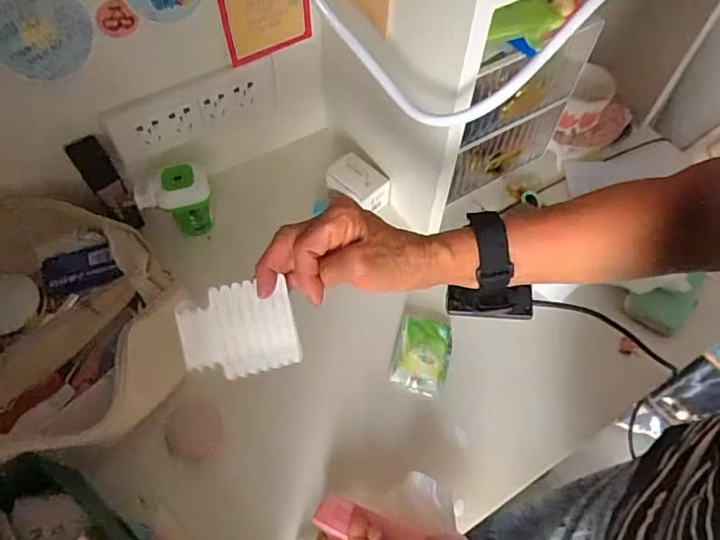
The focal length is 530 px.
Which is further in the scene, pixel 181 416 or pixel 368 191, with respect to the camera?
pixel 368 191

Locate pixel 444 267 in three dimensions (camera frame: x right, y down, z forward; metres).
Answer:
(0.063, -0.002, 0.389)

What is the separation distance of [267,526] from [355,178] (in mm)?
381

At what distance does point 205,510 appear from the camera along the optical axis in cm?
49.8

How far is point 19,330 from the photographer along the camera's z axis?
54.6cm

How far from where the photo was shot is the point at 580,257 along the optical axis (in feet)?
1.239

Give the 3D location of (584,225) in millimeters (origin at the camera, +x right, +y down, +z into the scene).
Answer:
(159, -32, 373)

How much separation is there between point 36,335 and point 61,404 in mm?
90

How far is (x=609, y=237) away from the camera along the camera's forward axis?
370 mm

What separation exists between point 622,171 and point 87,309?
663 mm

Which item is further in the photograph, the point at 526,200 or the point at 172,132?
the point at 526,200

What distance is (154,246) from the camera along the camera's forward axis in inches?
25.29

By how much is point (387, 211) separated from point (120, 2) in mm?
351

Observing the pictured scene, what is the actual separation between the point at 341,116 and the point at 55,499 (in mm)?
482

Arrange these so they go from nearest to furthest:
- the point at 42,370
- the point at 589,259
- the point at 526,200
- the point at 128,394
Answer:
the point at 589,259 → the point at 128,394 → the point at 42,370 → the point at 526,200

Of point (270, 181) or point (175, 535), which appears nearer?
point (175, 535)

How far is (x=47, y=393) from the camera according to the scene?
0.509m

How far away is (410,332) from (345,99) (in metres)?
0.273

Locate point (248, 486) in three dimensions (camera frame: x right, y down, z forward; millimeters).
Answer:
(-112, 218, 531)

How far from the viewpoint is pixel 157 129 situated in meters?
0.564

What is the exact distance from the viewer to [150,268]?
564 millimetres

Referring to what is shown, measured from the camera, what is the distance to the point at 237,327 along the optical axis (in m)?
0.384

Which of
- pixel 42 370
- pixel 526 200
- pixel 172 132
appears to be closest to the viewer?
pixel 42 370
